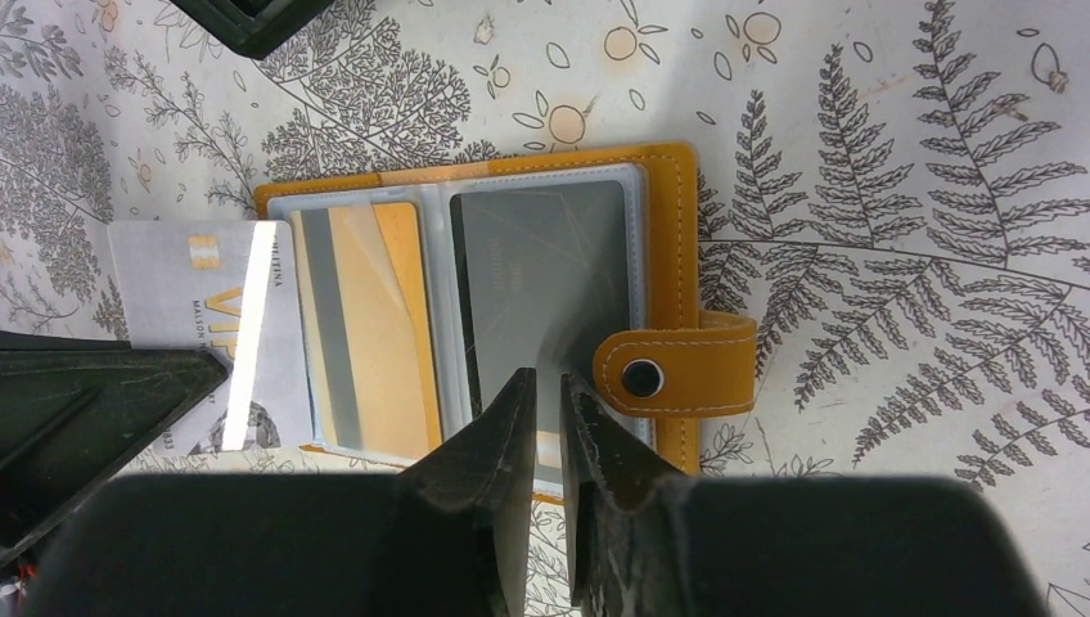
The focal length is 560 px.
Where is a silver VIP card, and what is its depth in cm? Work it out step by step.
Location: (206, 273)
Endpoints: (132, 341), (299, 324)
Size in the image = √((299 − 132)² + (341 − 324)²) = 168 px
Actual size ≈ 5.6 cm
Depth = focal length × actual size ÷ size in the image = 560 × 5.6 ÷ 168 = 18.7 cm
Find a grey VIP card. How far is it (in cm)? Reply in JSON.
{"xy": [539, 237], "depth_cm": 14.8}
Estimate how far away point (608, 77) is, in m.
0.143
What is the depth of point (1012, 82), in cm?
10.8
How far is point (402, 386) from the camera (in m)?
0.182
